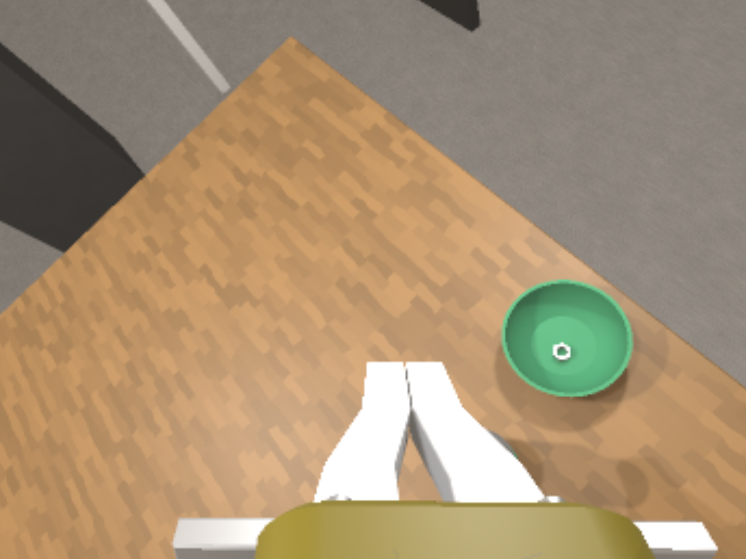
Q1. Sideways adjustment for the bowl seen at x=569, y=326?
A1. 19.0 cm right.

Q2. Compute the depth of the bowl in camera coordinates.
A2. 49.3 cm.

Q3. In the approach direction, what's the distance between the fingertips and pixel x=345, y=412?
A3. 28.3 cm.

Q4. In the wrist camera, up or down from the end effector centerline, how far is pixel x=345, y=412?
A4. 29.6 cm down.

